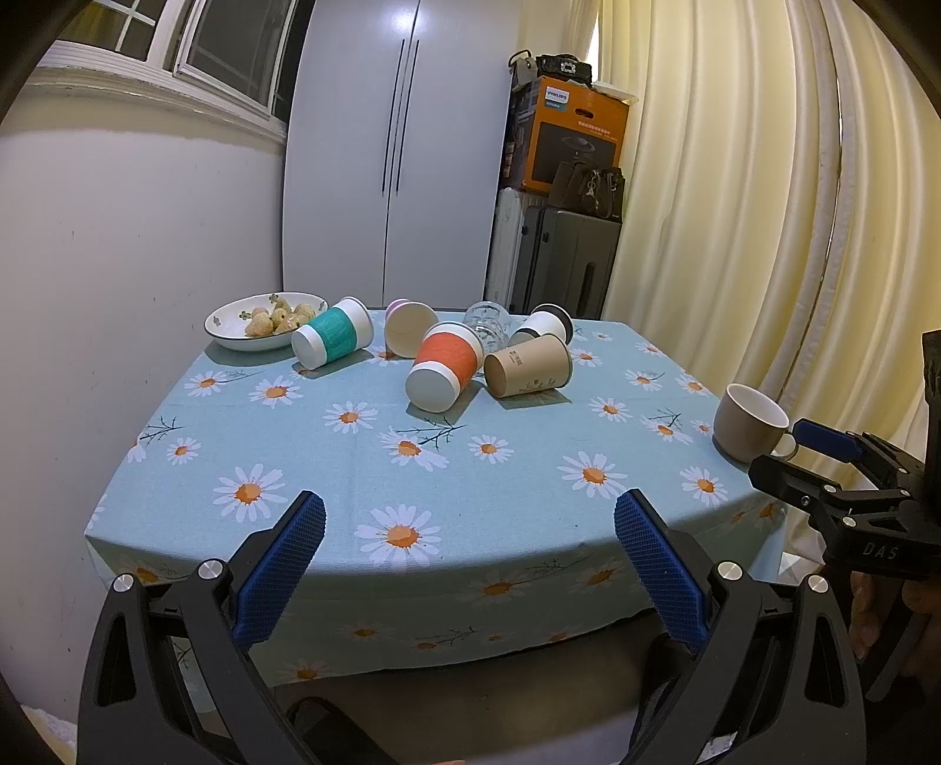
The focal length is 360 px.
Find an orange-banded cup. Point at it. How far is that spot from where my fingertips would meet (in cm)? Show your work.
Where the fingertips would meet: at (471, 488), depth ~ 13.1 cm
Orange-banded cup: at (449, 357), depth ~ 37.3 cm
Forward = object depth - fingertip depth = 37.3 - 13.1 = 24.2 cm
Right of the fingertips ~ -2.4 cm
Down from the fingertips ~ -7.2 cm
Total distance = sqrt(forward**2 + right**2 + down**2) = sqrt(24.2**2 + (-2.4)**2 + (-7.2)**2) = 25.4 cm
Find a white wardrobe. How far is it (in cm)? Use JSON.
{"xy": [403, 89], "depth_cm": 117.8}
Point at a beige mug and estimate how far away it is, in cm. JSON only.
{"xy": [750, 426], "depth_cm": 32.7}
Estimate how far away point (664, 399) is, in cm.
47.7
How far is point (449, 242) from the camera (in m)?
1.631
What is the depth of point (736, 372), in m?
0.881
